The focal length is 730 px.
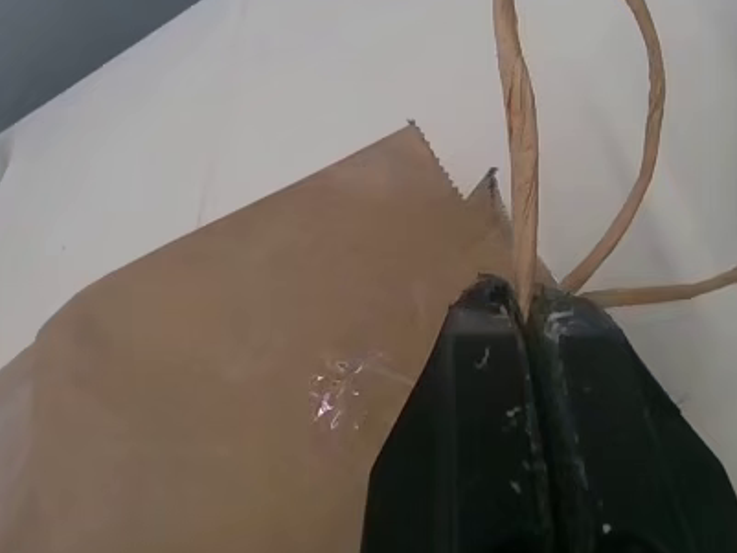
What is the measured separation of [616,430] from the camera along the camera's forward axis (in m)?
0.063

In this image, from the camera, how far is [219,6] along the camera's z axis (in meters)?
0.535

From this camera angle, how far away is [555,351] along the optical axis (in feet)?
0.237

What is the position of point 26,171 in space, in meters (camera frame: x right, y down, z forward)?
(-0.253, -0.079, 0.567)

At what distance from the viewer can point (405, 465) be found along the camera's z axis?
0.216 ft

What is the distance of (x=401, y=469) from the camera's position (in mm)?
66

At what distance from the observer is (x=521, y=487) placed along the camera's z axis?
6.0cm

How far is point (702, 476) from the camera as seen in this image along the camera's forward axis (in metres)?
0.061

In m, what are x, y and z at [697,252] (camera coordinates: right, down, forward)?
(0.090, -0.006, 0.190)

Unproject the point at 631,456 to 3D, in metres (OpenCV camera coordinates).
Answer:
(0.023, 0.016, 0.061)

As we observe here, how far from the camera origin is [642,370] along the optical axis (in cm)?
7.0

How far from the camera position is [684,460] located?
0.204 ft
